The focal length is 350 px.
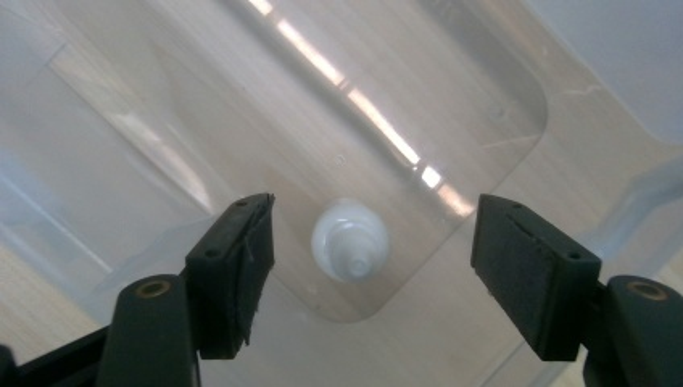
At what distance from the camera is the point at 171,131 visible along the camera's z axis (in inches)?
7.10

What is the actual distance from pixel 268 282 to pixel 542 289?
0.469 ft

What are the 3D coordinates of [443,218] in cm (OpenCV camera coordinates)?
(5.6, 1.4, 19.1)

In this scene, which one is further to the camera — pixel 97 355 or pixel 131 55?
pixel 131 55

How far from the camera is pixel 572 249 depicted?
0.237 feet

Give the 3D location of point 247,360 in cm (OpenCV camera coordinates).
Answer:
(-5.1, 9.1, 19.0)

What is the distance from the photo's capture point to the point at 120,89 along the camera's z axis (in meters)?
0.18

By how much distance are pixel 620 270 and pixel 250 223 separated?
0.22 m

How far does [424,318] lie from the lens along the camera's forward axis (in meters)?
0.19

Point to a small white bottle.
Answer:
[348, 241]

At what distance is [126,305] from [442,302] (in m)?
0.17

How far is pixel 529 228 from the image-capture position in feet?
0.27

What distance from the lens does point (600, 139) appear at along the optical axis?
19.3 cm

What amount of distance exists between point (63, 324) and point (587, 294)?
232 millimetres

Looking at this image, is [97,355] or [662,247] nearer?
[97,355]

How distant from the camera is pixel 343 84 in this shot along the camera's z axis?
184mm

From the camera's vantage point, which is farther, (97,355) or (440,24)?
(440,24)

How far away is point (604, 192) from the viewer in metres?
0.20
